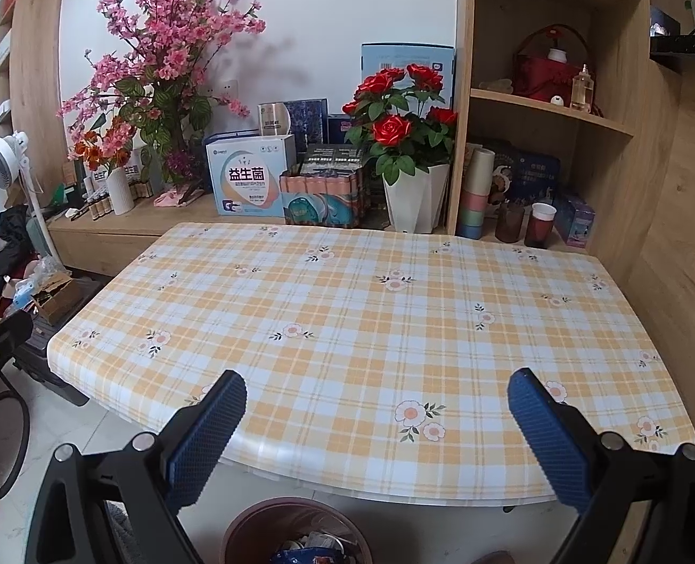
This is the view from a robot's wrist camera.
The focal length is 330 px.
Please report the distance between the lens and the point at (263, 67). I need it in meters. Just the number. 0.959
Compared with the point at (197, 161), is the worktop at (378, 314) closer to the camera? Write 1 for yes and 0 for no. 1
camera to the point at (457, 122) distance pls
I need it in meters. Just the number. 0.623
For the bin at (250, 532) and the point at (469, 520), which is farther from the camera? point at (469, 520)
